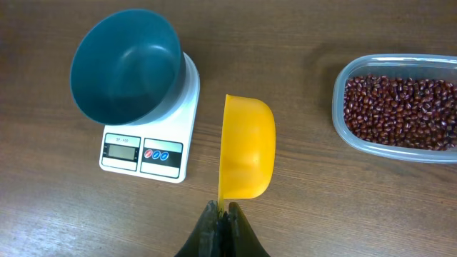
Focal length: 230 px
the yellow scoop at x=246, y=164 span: 4.6 cm
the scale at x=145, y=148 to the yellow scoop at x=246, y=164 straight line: 30.5 cm
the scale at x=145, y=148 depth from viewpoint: 37.2 cm
